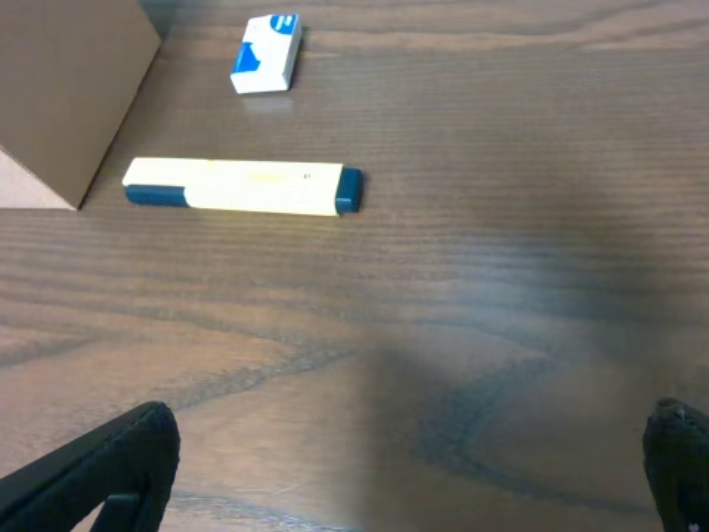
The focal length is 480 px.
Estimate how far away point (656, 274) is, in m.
0.20
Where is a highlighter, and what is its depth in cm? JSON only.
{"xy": [315, 189], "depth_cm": 22.1}
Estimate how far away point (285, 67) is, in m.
0.27
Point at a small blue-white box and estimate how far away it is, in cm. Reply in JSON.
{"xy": [266, 59], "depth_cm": 26.8}
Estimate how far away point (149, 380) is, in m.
0.20
